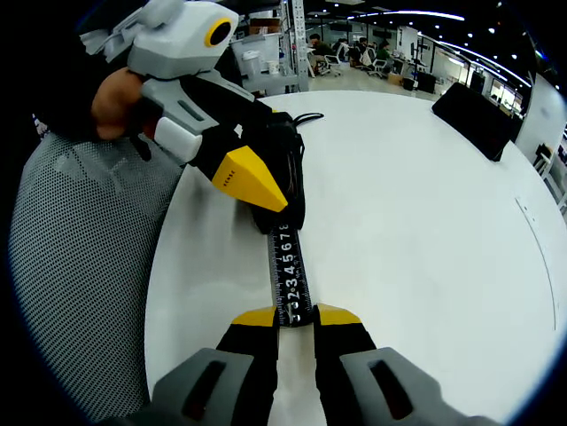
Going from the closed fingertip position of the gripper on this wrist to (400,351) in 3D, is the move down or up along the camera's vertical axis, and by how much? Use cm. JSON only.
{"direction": "down", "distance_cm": 3.6}

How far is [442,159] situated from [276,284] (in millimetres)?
303

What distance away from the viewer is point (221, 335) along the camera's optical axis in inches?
4.56

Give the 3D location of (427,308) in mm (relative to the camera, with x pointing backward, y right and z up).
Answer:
(-109, 111, -73)

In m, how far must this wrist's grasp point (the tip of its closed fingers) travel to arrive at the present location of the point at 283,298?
0.015

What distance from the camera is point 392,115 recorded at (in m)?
0.309

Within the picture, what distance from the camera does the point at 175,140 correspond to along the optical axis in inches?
3.68

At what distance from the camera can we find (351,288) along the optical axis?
5.14 inches

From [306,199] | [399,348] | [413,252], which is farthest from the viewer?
[306,199]

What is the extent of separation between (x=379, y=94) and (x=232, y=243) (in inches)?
21.01

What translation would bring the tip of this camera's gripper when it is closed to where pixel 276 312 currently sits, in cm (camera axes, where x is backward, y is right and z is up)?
(2.7, -1.2, 0.7)

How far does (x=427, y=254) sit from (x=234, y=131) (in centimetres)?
19.0

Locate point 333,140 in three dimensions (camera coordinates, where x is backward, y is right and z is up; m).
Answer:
(-0.251, 0.062, 0.111)

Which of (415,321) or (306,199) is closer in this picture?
(415,321)

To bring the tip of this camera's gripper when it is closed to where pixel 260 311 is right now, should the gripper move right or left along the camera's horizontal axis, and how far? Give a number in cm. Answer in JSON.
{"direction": "left", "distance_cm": 2.0}

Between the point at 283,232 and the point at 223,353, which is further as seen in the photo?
the point at 283,232

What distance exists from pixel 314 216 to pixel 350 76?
424.6 cm

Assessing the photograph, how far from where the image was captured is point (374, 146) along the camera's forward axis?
9.36 inches

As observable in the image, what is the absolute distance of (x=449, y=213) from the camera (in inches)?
6.26

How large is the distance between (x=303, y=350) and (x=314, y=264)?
0.067 metres

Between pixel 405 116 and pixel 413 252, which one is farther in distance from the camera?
pixel 405 116

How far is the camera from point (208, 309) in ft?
0.423

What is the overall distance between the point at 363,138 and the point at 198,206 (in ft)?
0.815

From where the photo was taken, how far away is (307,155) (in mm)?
233

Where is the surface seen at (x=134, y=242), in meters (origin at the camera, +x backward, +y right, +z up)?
(-0.159, -0.179, -0.029)

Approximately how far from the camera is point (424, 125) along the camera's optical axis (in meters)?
0.289

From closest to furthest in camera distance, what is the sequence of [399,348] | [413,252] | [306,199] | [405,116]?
[399,348]
[413,252]
[306,199]
[405,116]
